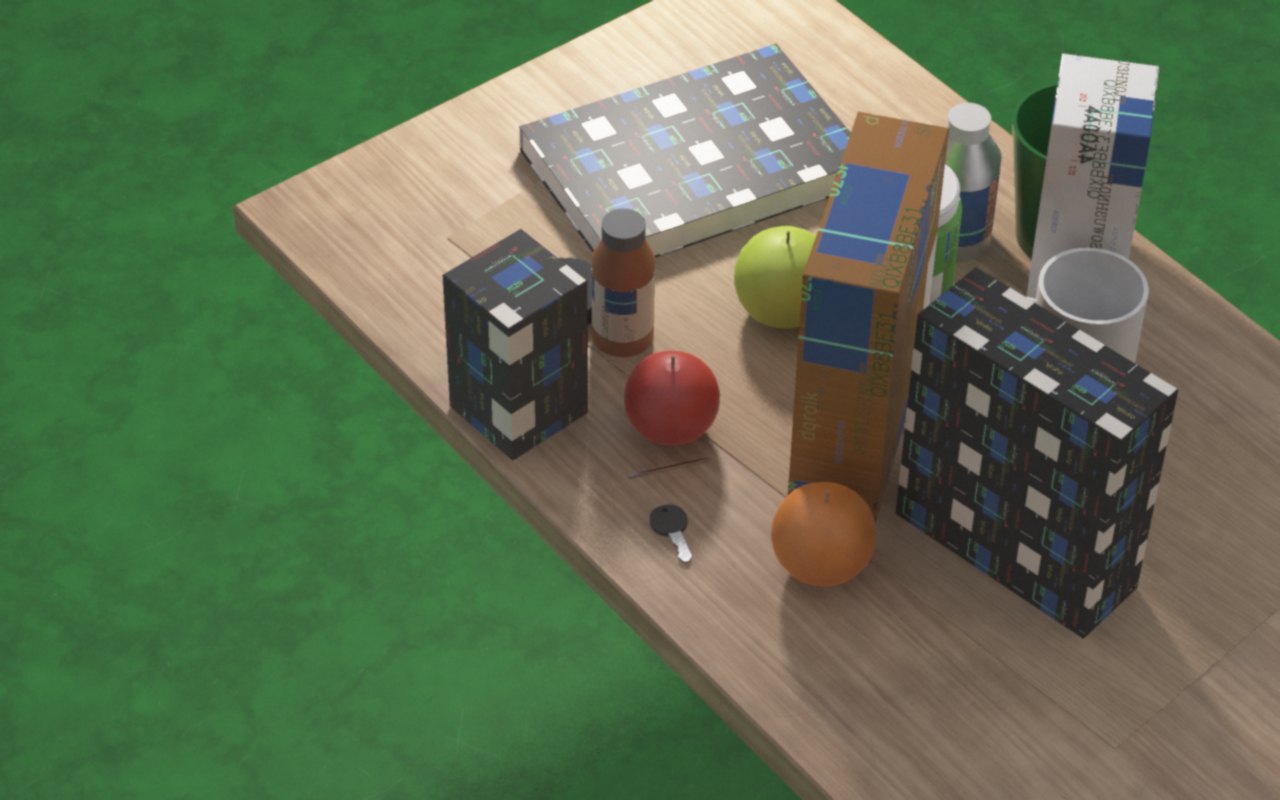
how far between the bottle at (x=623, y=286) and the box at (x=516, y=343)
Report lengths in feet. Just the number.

0.4

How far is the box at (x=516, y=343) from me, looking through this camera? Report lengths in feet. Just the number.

6.2

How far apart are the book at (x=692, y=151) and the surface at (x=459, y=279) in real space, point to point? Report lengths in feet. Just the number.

1.0

